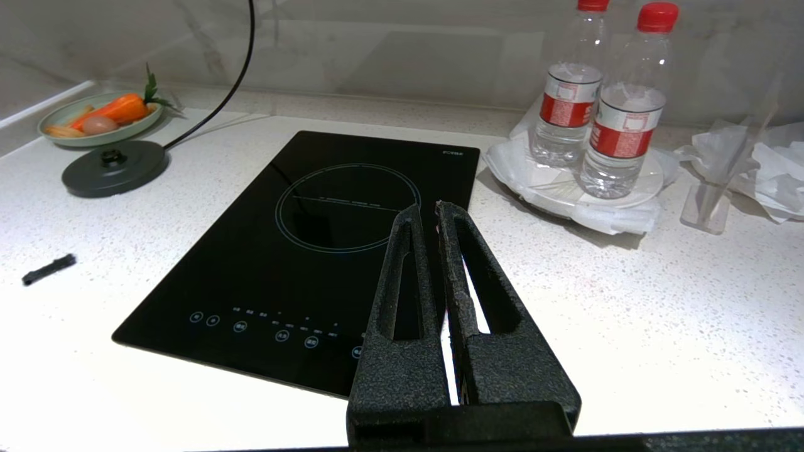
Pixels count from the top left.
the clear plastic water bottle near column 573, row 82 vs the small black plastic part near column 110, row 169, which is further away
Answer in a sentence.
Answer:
The small black plastic part is the more distant one.
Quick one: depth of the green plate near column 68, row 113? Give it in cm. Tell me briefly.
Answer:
Maybe 73.9 centimetres.
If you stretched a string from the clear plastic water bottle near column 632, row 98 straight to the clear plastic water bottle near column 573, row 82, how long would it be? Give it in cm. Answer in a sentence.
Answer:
It's about 8.2 centimetres.
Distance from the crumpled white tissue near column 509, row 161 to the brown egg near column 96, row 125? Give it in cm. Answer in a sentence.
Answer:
It comes to 67.6 centimetres.
